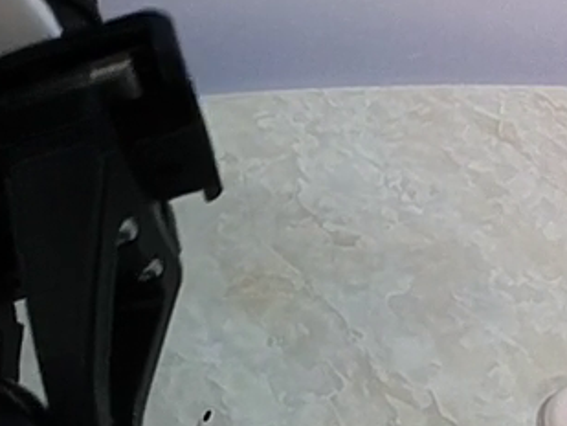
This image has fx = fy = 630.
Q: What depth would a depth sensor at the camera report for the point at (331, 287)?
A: 40.2 cm
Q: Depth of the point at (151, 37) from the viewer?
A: 12.3 cm
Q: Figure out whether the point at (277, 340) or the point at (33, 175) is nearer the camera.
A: the point at (33, 175)
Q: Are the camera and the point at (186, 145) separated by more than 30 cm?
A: no
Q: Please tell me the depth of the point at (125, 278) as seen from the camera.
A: 14.2 cm
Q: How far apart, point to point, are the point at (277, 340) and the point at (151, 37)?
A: 27.3 cm
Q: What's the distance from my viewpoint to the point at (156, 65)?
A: 12.5 cm
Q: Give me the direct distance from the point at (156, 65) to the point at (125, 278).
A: 5.0 cm
